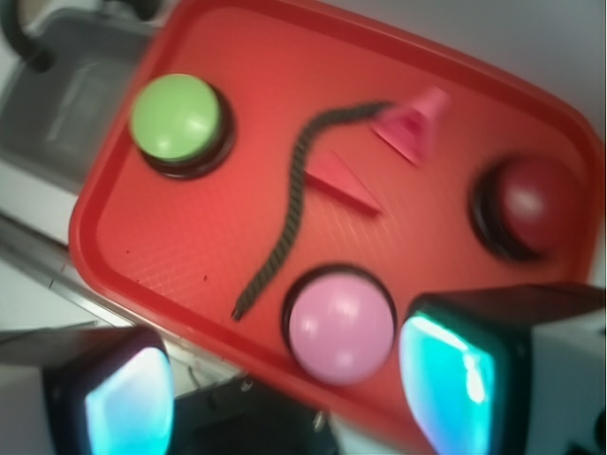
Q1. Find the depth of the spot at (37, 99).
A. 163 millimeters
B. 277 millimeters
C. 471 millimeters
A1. B.

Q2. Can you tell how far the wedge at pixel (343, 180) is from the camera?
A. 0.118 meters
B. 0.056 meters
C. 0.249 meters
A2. C.

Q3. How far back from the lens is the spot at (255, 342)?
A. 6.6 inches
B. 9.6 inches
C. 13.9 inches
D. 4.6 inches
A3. B.

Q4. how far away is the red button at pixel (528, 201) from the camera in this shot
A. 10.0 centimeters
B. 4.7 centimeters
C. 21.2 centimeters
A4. C.

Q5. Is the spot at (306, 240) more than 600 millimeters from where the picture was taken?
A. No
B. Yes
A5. A.

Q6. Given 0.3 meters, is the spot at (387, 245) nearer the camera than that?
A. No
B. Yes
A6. B.

